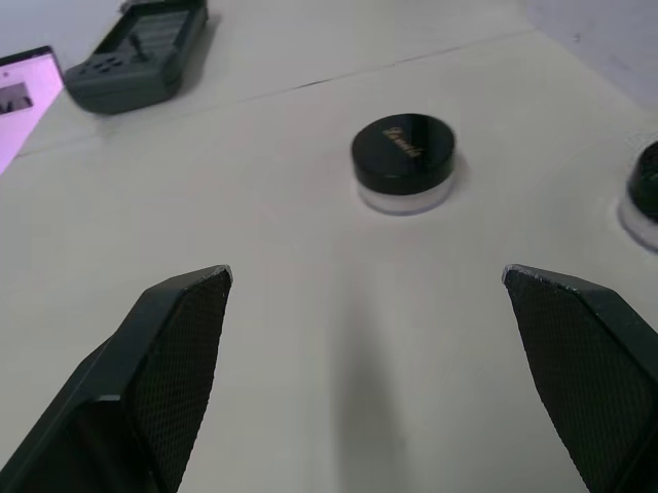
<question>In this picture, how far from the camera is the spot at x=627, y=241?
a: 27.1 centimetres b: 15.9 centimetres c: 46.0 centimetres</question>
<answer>b: 15.9 centimetres</answer>
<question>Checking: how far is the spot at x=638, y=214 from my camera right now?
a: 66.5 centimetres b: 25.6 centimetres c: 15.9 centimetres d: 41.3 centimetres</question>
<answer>c: 15.9 centimetres</answer>
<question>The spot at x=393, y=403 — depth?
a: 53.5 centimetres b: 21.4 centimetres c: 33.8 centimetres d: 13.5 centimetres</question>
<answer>d: 13.5 centimetres</answer>
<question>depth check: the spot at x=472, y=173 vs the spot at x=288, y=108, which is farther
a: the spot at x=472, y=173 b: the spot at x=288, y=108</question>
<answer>b: the spot at x=288, y=108</answer>
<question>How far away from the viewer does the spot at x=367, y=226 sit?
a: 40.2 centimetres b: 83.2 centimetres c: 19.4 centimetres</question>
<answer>c: 19.4 centimetres</answer>
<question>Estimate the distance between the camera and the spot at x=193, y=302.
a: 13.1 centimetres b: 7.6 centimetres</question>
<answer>b: 7.6 centimetres</answer>
